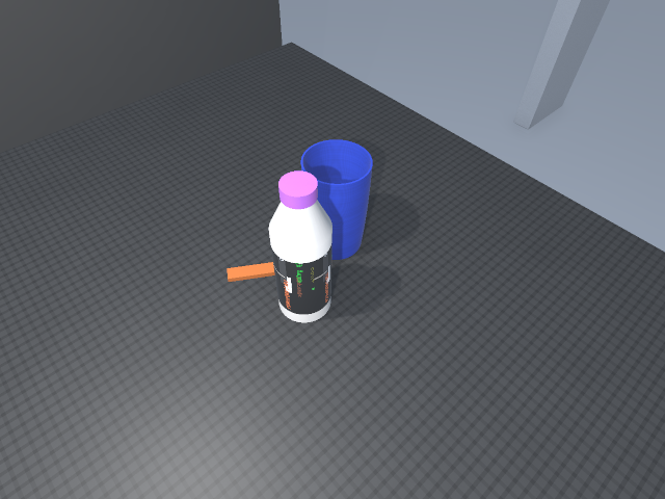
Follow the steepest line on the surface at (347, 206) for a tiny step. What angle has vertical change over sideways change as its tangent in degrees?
89

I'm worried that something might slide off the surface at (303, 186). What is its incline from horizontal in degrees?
0

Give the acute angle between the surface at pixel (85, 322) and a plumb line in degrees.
90

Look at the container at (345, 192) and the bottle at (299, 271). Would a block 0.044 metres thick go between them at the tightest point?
no

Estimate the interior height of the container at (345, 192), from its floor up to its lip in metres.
0.107

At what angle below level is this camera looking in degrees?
50

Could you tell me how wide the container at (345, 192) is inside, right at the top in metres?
0.066

